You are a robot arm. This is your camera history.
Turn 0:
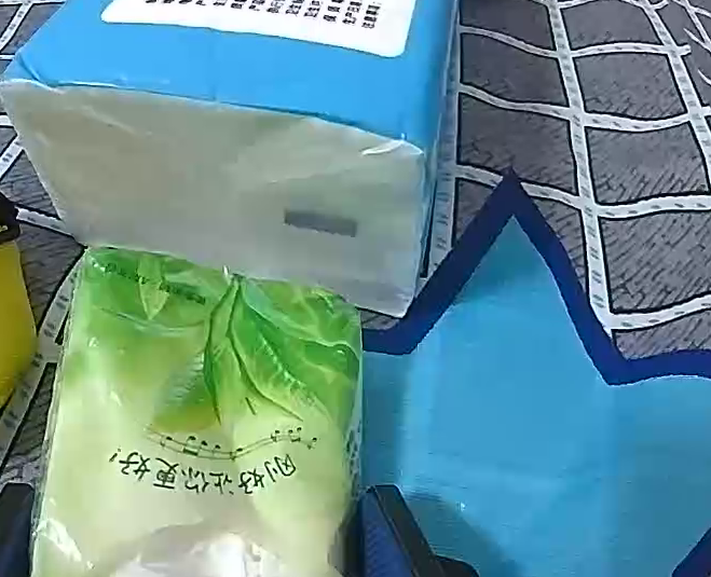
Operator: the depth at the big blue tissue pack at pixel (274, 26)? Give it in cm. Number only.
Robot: 12.5
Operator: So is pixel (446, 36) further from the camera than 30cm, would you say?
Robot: nope
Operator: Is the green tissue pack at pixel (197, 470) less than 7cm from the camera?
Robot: nope
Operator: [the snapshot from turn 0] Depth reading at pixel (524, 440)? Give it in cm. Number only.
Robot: 13.4
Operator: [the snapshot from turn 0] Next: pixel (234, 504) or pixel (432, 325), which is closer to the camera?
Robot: pixel (234, 504)
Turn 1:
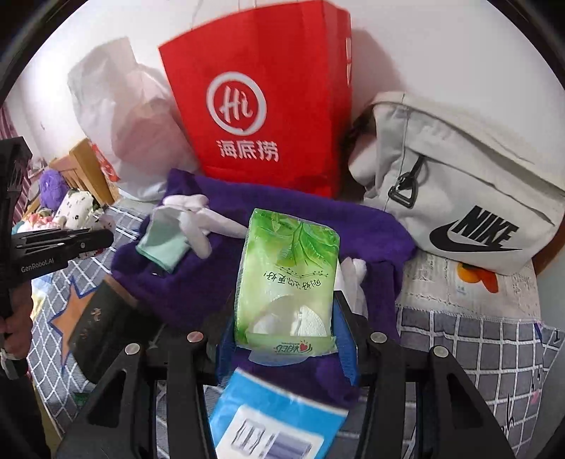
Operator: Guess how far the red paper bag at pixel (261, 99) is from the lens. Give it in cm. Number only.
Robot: 20.3
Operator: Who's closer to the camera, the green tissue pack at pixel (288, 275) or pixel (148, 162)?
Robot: green tissue pack at pixel (288, 275)
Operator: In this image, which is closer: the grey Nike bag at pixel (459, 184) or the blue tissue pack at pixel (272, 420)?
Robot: blue tissue pack
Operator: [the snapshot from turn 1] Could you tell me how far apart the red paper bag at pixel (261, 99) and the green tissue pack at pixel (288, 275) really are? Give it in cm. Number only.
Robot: 20.0
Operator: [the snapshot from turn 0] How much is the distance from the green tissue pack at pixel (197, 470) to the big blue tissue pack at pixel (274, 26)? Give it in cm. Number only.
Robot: 8.5
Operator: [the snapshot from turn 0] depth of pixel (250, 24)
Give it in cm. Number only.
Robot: 12.5
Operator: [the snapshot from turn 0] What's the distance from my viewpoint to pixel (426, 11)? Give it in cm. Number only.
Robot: 13.3
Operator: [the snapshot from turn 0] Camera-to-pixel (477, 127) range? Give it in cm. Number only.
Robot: 19.6
